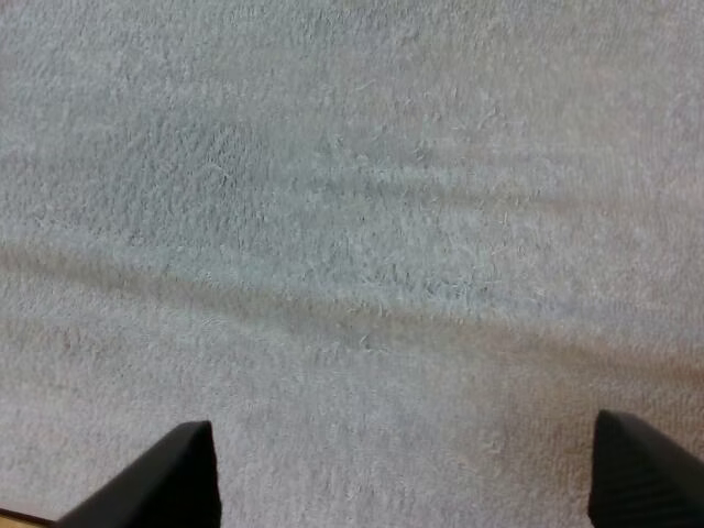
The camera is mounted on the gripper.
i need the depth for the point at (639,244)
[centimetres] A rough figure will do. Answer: 31 centimetres.
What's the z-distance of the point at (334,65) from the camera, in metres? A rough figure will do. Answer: 0.37 metres.
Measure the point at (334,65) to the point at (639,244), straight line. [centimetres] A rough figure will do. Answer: 18 centimetres.
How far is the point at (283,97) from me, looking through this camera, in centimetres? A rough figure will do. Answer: 38 centimetres.
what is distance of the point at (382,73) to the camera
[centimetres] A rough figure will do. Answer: 36 centimetres.
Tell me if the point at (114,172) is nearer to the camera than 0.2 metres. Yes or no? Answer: No.
